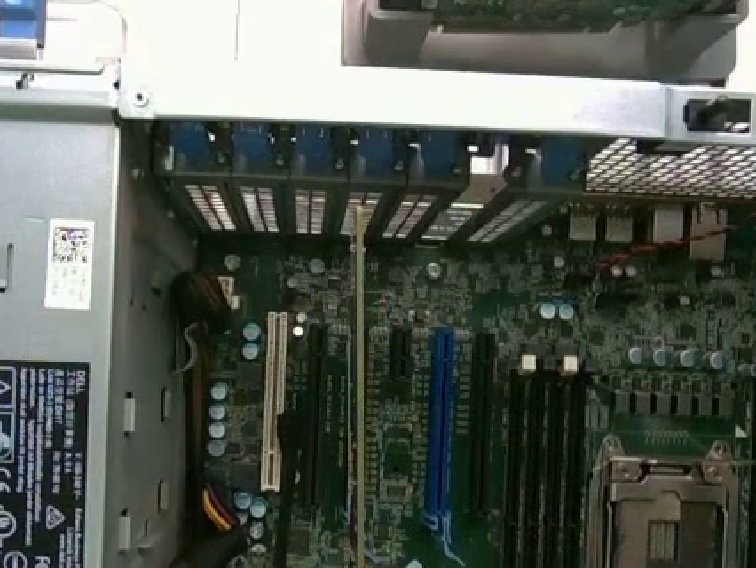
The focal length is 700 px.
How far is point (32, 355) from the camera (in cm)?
20.0
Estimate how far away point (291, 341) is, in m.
0.34
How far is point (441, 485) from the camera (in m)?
0.34
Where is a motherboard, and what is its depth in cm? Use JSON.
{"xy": [579, 442], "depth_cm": 34.5}
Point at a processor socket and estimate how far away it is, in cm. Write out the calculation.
Pixel: (662, 519)
Endpoints: (587, 537), (734, 541)
Size in the image = sqrt((734 - 587)^2 + (541 - 537)^2) = 147 px
True size ≈ 7.5 cm
Depth = focal length * true size / size in the image = 700 * 7.5 / 147 = 35.7 cm
